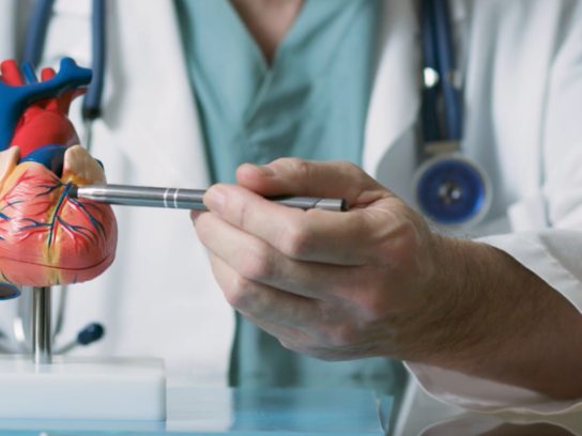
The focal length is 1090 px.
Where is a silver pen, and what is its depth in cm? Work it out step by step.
Position in the image: (182, 198)
Edge pixels: (69, 191), (347, 206)
Size in the image = √((347 − 69)² + (206 − 191)²) = 278 px
Actual size ≈ 11.7 cm
Distance = focal length × actual size / size in the image = 1090 × 11.7 / 278 = 45.9 cm
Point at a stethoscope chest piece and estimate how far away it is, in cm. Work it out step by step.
Position in the image: (453, 191)
Edge pixels: (416, 172), (488, 209)
Size in the image = √((488 − 416)² + (209 − 172)²) = 81 px
Actual size ≈ 5.3 cm
Distance = focal length × actual size / size in the image = 1090 × 5.3 / 81 = 71.3 cm
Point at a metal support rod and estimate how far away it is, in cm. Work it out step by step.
Position in the image: (41, 326)
Edge pixels: (41, 287), (42, 363)
Size in the image = √((42 − 41)² + (363 − 287)²) = 76 px
Actual size ≈ 3.6 cm
Distance = focal length × actual size / size in the image = 1090 × 3.6 / 76 = 51.6 cm
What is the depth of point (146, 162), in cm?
70.0
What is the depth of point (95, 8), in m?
0.709
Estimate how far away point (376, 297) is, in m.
0.460
